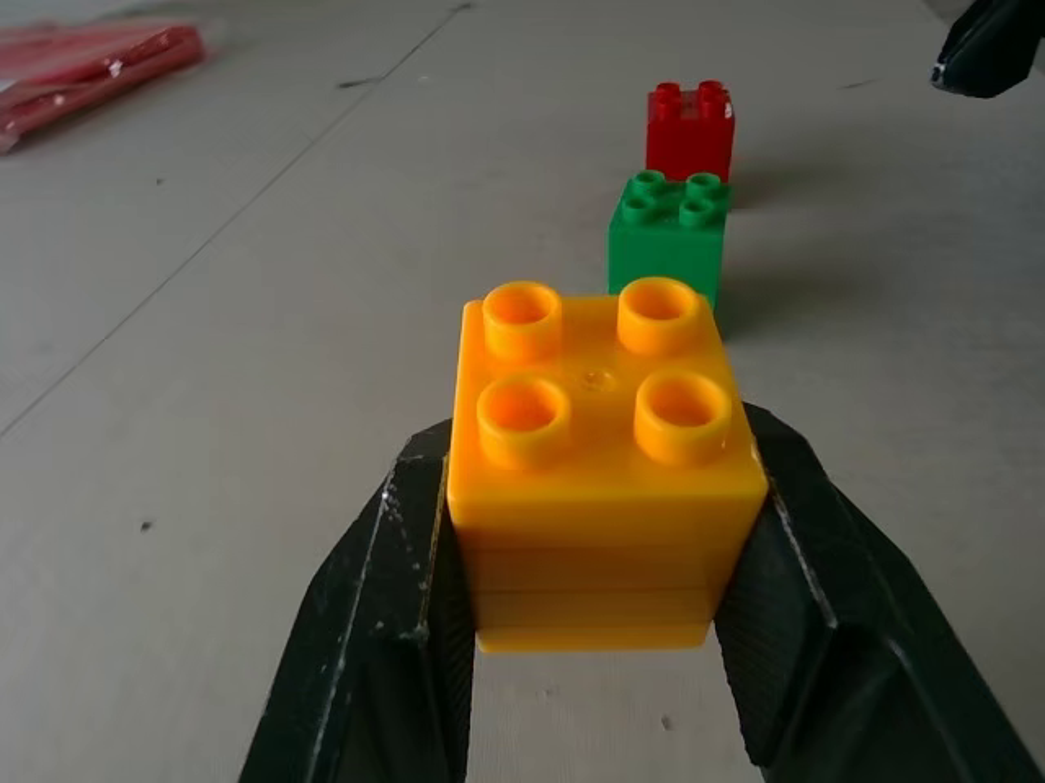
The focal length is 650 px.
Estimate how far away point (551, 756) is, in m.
0.094
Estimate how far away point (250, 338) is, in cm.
21.8
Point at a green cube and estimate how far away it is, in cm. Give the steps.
Pixel: (670, 224)
Edge pixels: (609, 226), (722, 241)
Span in pixels = sqrt((722 - 609)^2 + (241 - 226)^2) = 114 px
Actual span ≈ 3.2 cm
Depth = focal length * actual span / span in pixels = 650 * 3.2 / 114 = 18.2 cm
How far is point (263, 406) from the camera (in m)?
0.191
